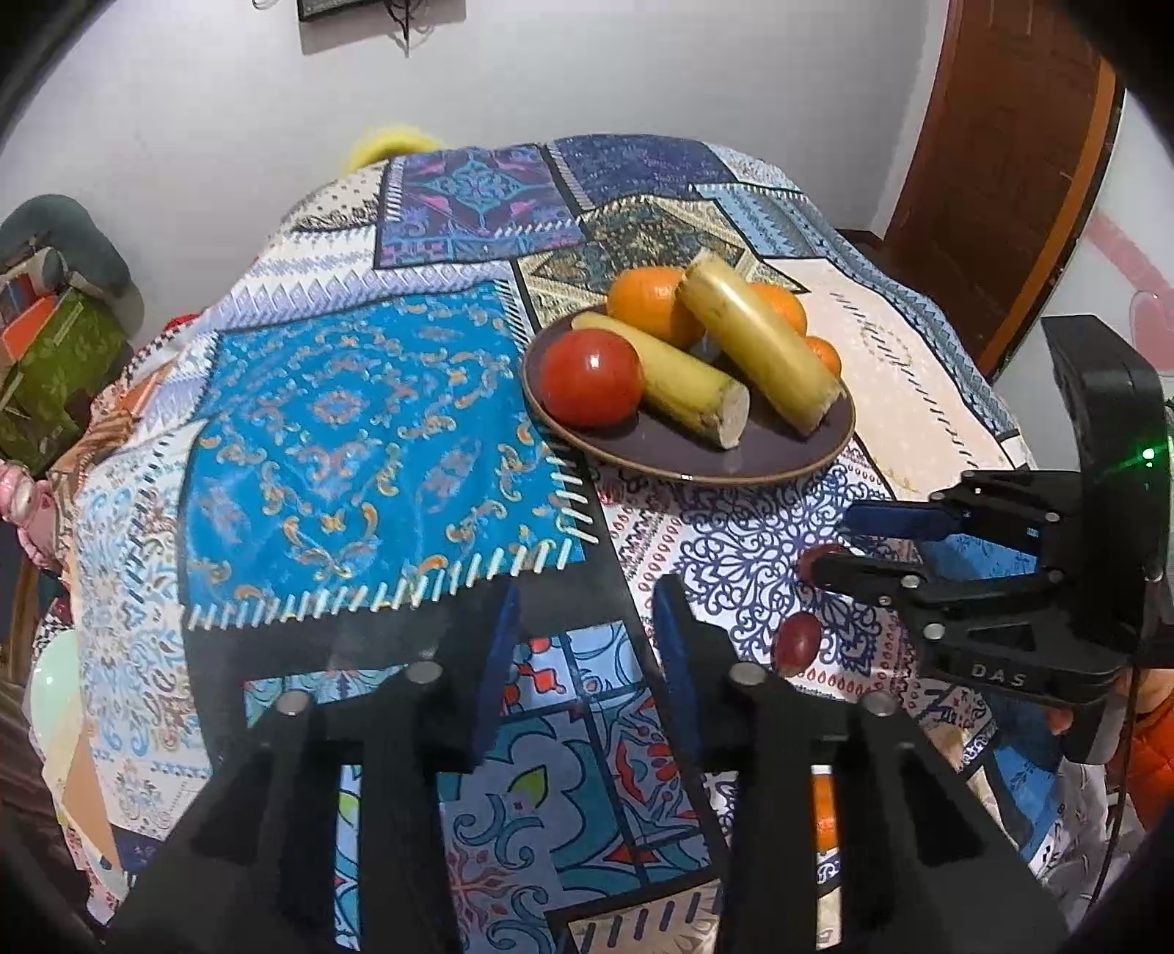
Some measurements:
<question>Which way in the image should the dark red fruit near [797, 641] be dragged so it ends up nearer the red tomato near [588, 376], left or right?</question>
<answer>left</answer>
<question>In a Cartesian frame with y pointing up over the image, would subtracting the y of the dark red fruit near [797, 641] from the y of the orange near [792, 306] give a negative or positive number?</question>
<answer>positive</answer>
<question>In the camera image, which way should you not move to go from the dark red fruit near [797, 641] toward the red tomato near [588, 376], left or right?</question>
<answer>right</answer>
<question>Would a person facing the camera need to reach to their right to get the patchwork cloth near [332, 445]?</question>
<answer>yes</answer>
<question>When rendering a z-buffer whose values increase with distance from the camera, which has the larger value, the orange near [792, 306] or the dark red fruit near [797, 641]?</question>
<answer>the orange</answer>
